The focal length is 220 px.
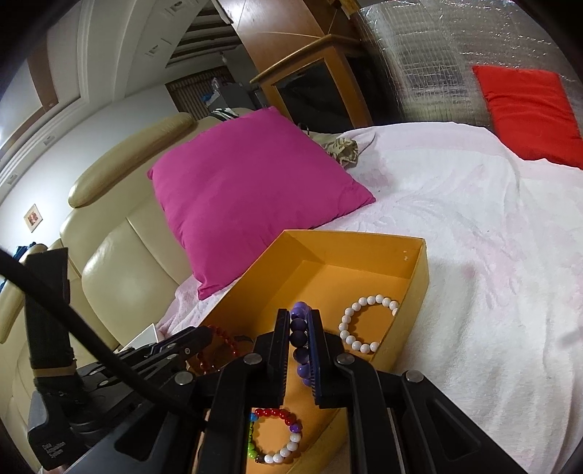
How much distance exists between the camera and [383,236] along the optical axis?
211 mm

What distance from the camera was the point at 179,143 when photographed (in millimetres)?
610

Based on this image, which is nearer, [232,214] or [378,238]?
[378,238]

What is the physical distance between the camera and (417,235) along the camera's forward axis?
0.282 meters

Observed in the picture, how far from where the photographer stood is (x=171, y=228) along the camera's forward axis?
15.67 inches

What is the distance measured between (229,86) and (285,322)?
15.486 feet

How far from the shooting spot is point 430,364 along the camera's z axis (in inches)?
5.92

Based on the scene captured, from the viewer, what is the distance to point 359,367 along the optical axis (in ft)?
0.236

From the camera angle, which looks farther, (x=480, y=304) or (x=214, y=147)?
(x=214, y=147)

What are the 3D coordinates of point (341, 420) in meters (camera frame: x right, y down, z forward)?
(0.030, 0.105, 0.114)

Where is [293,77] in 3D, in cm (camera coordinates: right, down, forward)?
(-0.9, -72.0, 68.9)

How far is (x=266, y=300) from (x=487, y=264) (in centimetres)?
29.3

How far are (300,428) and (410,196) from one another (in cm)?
41.4

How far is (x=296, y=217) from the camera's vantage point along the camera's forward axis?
38.9cm

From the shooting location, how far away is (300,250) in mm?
334

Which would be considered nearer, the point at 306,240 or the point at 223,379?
the point at 223,379

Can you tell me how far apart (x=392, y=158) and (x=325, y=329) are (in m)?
0.420
